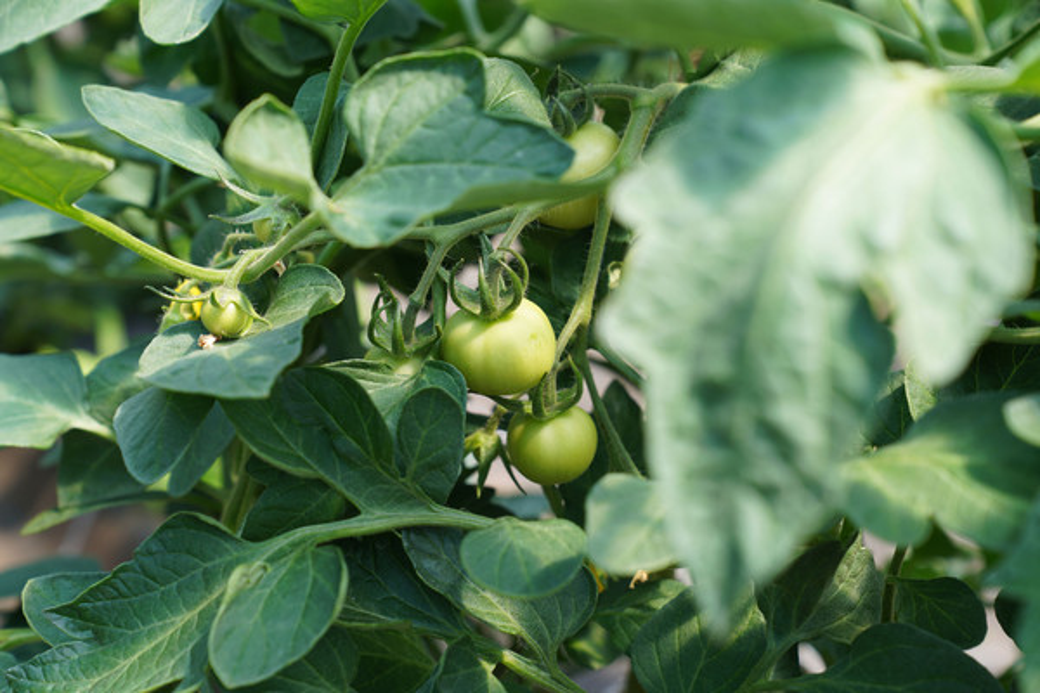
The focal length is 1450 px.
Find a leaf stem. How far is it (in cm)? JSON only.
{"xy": [389, 524], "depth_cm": 36.7}
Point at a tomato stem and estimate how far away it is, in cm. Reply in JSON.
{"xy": [143, 246], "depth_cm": 38.3}
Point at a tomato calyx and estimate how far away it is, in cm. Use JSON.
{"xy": [493, 283], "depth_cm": 37.7}
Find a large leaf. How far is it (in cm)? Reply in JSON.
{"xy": [798, 288], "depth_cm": 26.8}
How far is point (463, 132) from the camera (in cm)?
32.3
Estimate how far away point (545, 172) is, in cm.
31.3
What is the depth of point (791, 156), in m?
0.27
